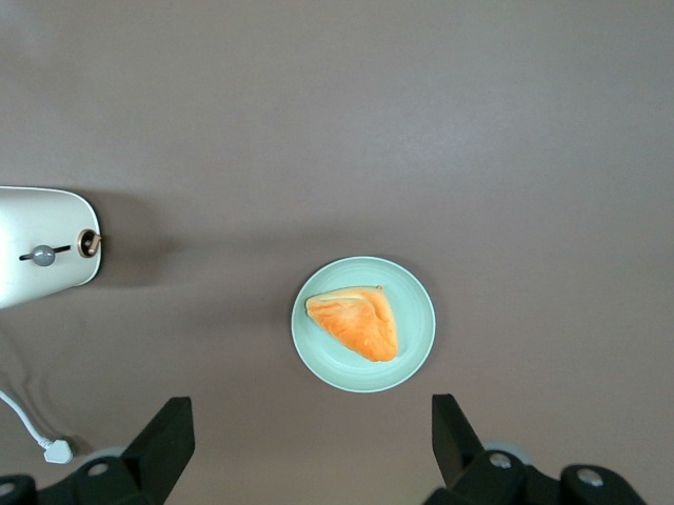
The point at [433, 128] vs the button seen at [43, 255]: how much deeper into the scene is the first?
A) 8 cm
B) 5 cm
A
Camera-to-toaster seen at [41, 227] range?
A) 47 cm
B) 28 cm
A
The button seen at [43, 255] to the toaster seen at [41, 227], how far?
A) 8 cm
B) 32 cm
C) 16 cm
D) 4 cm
D
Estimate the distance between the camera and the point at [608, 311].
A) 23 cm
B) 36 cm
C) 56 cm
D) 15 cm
C
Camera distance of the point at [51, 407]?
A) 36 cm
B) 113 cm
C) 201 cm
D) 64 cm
D
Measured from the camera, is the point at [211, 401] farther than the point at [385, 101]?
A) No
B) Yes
B
